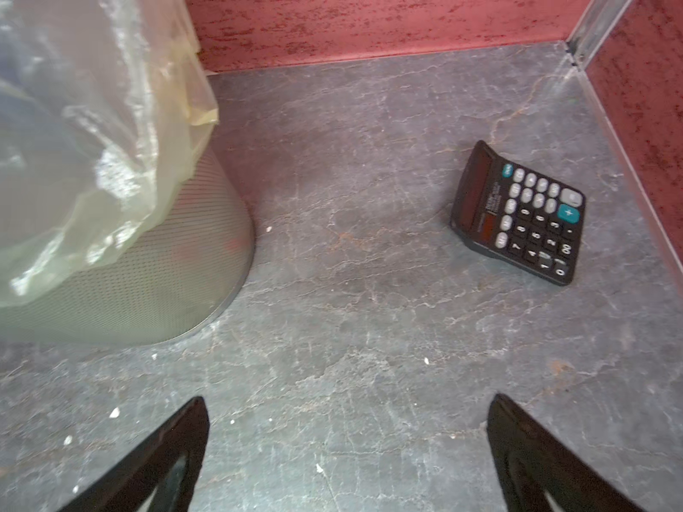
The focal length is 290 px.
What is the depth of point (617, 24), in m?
0.427
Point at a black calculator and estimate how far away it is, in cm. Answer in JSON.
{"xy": [518, 214], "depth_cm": 32.2}
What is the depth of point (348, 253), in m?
0.345
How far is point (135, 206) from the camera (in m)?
0.120
